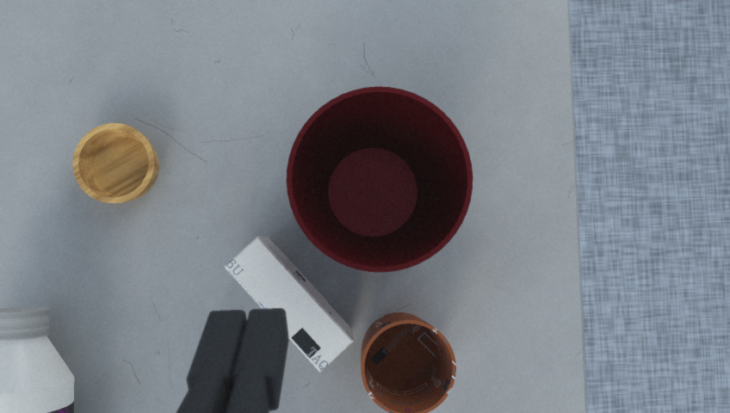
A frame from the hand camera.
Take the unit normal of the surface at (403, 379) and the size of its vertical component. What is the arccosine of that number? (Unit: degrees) 0
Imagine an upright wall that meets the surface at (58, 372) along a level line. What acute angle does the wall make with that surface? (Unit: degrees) 9
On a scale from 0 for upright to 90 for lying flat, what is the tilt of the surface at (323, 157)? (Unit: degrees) 17
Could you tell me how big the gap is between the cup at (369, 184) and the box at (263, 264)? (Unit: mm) 19
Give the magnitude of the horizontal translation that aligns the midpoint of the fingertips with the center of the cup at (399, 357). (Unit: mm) 65
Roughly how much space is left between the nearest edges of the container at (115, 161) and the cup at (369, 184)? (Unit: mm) 81
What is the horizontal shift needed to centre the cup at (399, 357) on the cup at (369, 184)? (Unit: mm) 88
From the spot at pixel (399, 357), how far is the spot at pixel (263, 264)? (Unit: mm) 94
